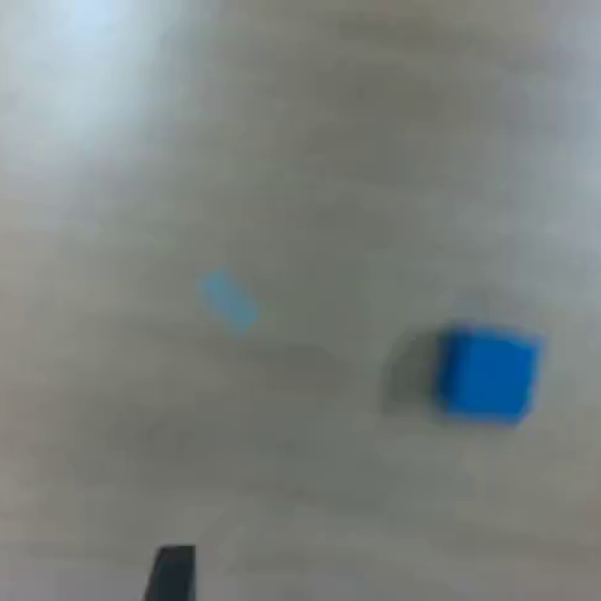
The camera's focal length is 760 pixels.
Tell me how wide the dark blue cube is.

3.0 centimeters

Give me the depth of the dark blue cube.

25.3 centimeters

